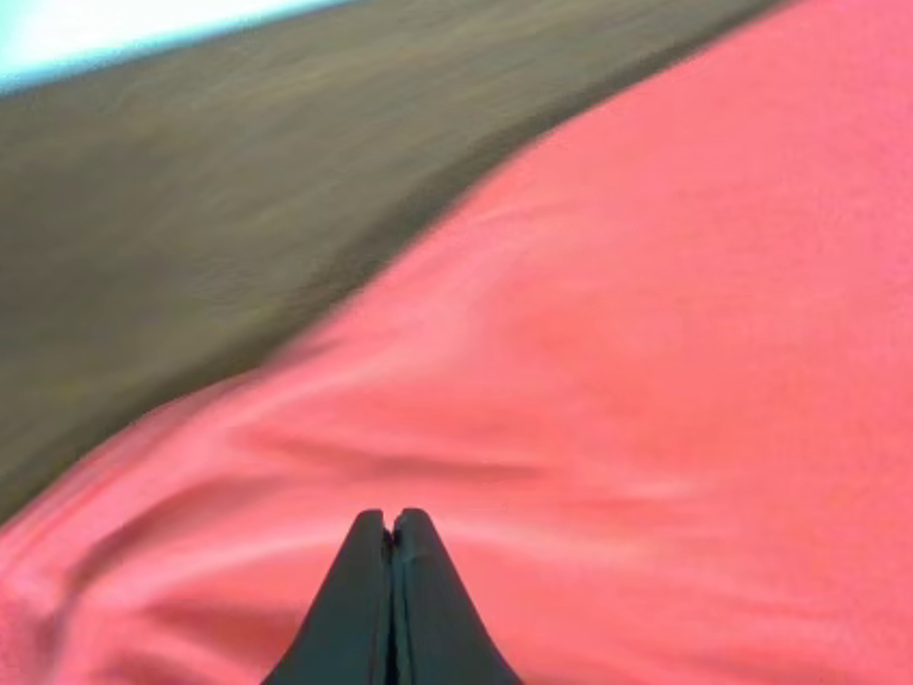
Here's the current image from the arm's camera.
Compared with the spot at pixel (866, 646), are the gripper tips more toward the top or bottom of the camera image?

top

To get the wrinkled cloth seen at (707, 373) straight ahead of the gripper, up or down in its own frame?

down

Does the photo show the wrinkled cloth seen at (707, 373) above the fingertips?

yes

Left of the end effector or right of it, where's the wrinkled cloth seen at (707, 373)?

right

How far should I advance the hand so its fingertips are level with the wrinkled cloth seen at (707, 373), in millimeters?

83

